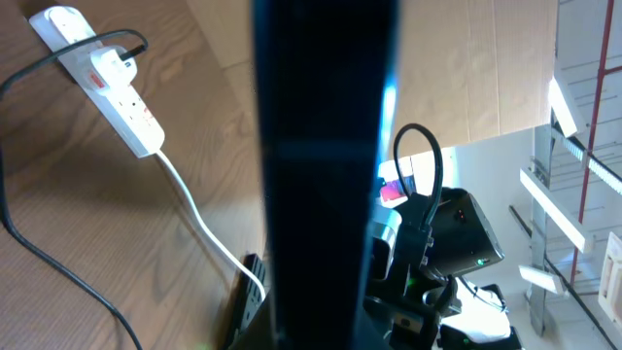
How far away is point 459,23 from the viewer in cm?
70.3

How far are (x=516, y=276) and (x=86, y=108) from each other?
540.2cm

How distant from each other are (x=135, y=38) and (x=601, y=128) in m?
4.221

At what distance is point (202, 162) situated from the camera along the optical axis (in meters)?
0.638

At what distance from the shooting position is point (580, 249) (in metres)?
3.416

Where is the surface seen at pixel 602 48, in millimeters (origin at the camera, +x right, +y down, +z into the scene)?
(2638, -1163, 2861)

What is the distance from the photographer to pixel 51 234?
0.329 m

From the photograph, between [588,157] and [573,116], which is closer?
[573,116]

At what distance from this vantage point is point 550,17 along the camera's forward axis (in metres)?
0.681

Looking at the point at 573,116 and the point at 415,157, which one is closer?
the point at 415,157

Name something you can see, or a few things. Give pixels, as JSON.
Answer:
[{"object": "phone", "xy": [326, 175]}]

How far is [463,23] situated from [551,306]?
4.872 meters

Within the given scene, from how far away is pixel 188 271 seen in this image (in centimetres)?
51.4

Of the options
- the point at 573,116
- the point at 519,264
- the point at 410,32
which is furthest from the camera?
the point at 519,264

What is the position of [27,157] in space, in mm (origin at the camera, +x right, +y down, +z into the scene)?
(-298, -18, 326)

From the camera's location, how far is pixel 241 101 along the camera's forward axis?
0.910 m

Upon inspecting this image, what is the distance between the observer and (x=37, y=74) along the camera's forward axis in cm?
35.9

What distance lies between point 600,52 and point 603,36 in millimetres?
135
